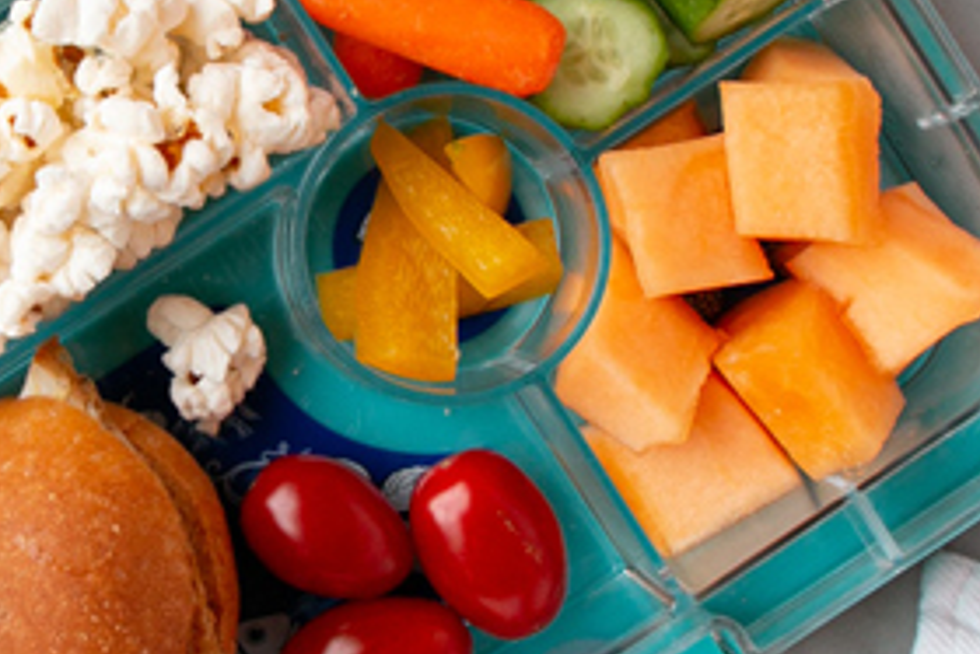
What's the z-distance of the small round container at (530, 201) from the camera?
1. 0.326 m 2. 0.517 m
1.
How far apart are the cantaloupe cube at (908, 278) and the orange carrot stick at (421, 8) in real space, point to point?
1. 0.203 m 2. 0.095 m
2.
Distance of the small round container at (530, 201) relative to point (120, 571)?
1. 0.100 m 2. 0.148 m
1.
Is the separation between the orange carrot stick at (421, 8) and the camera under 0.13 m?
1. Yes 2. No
2.
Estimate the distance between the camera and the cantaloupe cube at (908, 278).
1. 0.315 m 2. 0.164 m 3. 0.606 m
1.
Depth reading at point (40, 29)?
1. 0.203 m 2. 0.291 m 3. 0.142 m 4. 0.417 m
2.
